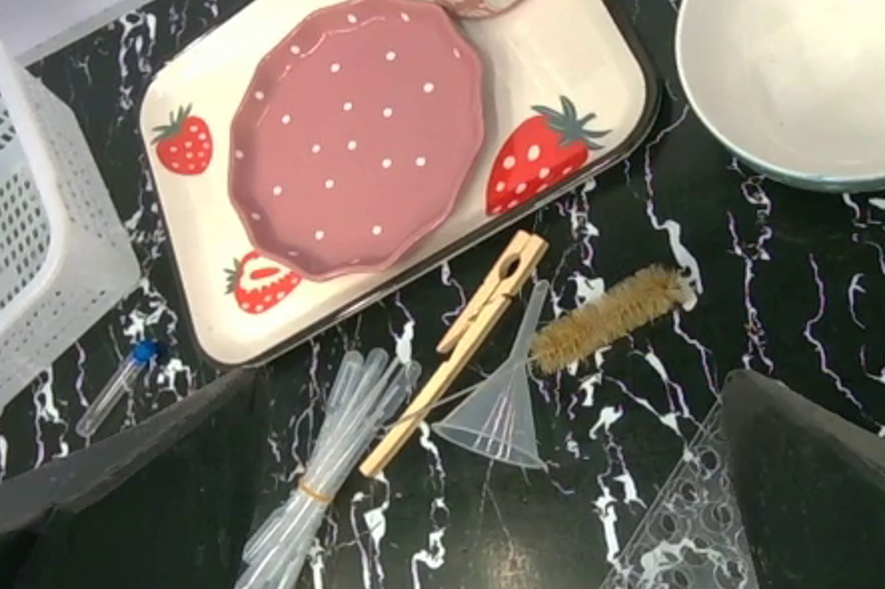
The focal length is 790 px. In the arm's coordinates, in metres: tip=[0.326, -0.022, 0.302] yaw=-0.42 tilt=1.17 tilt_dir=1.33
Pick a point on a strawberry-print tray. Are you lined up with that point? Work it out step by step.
Strawberry-print tray: pixel (570, 88)
Spot straight below the gripper: (716, 452)
Error right in the picture: about -0.066 m
Error up in the picture: about 0.216 m
Picture right, in the arm's axes = (cos(yaw), sin(yaw)) = (cos(-0.42), sin(-0.42)) = (0.913, -0.408)
Picture up, in the arm's axes = (-sin(yaw), cos(yaw)) = (0.408, 0.913)
Move = error right * picture right + error up * picture up = -0.066 * (0.913, -0.408) + 0.216 * (0.408, 0.913) = (0.028, 0.224) m
New position = tip + move = (0.326, -0.022) + (0.028, 0.224) = (0.354, 0.202) m
Length of the move = sqrt(0.028^2 + 0.224^2) = 0.226 m
Lined up (within 0.02 m)? 0.226 >= 0.02, so no
